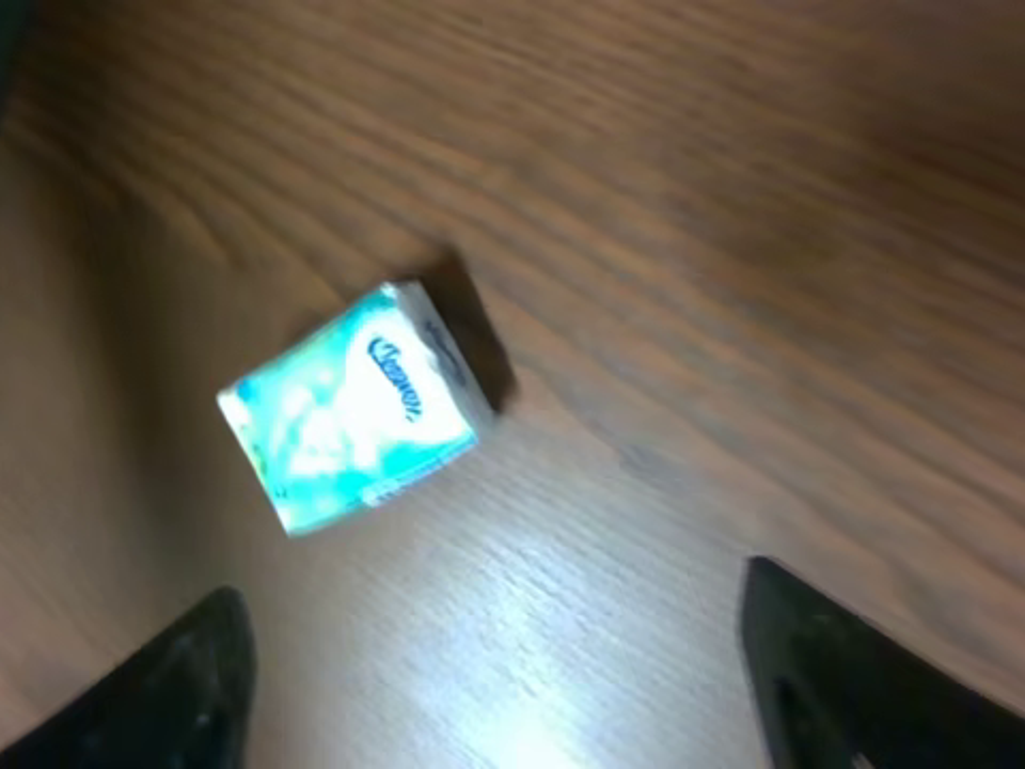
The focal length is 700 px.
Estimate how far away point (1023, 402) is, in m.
0.17
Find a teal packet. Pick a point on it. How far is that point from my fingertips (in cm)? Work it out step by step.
Where the fingertips would meet: at (475, 636), depth ≈ 9.5 cm
Teal packet: at (361, 409), depth ≈ 20.8 cm
Forward = object depth - fingertip depth = 20.8 - 9.5 = 11.3 cm
Right of the fingertips ≈ -3.4 cm
Down from the fingertips ≈ -2.7 cm
Total distance = √(forward² + right² + down²) = √(11.3² + (-3.4)² + (-2.7)²) = 12.1 cm
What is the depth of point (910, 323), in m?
0.18
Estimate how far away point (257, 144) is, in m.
0.25
